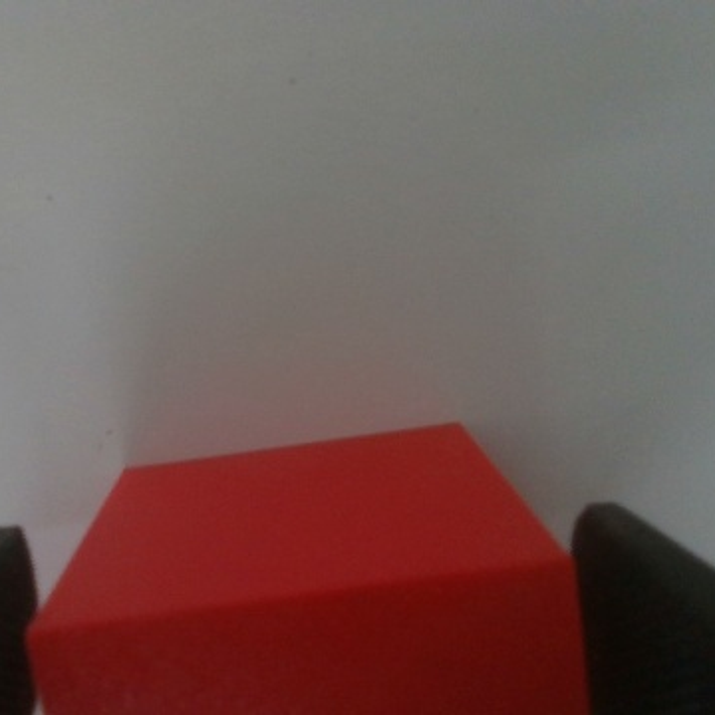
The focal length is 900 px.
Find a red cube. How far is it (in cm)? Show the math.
Position in the image: (330, 576)
Edge pixels: (66, 570), (572, 570)
Size in the image = 572 − 66 = 506 px
Real size ≈ 5.7 cm
Depth = focal length × real size / size in the image = 900 × 5.7 / 506 = 10.1 cm
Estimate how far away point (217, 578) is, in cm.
9.8
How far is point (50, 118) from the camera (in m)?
0.128
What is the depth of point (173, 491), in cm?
12.7
